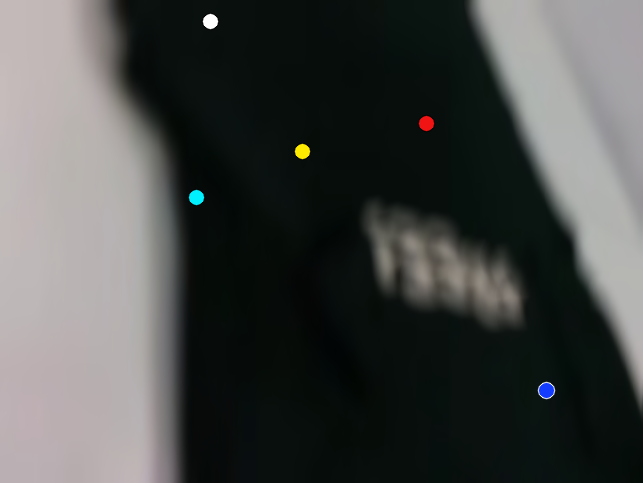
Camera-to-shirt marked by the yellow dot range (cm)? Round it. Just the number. 35
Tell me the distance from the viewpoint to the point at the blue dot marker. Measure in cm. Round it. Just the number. 44
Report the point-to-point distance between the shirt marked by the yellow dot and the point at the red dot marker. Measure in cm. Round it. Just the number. 18
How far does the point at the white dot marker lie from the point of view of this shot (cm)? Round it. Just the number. 34
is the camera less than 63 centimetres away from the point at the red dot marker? Yes.
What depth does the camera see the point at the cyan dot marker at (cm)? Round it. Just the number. 26
